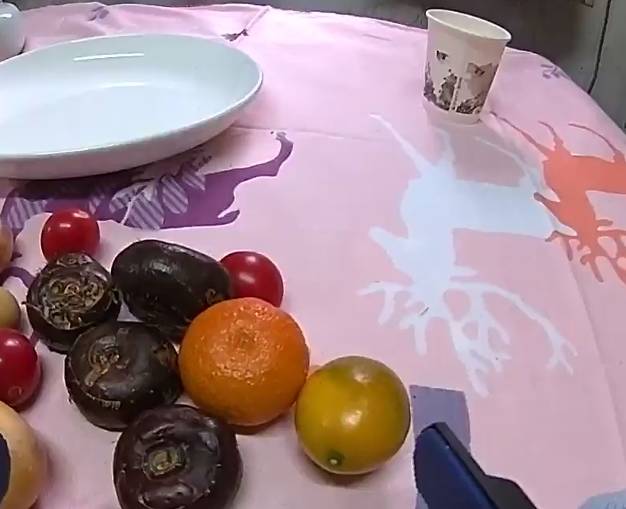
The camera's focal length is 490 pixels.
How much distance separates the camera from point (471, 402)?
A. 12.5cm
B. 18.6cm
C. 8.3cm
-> B
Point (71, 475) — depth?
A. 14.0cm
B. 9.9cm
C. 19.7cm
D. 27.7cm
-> A
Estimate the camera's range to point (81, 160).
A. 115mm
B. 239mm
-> B
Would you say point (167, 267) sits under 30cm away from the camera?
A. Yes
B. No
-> A
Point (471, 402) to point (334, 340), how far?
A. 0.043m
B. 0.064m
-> B
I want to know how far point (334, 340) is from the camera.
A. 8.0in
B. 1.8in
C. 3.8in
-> A
